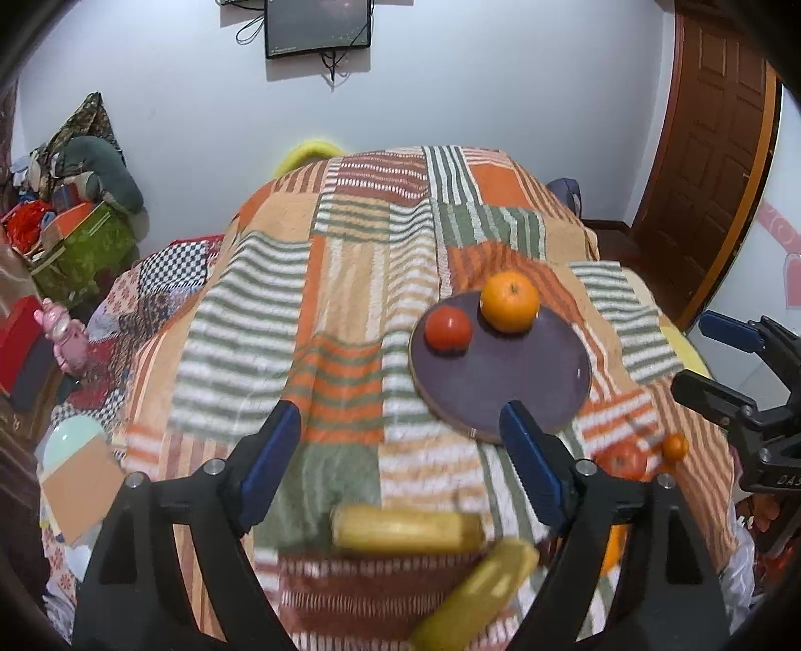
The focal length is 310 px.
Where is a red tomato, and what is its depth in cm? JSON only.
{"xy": [449, 328], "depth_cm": 29.2}
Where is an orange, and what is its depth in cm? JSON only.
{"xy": [510, 299], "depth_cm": 30.4}
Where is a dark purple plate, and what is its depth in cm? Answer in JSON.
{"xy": [540, 367], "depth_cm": 29.8}
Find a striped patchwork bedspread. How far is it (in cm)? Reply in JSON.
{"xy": [335, 258], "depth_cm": 41.8}
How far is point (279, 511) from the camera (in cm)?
18.7
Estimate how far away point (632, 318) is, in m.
0.347
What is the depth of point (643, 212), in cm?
157.6
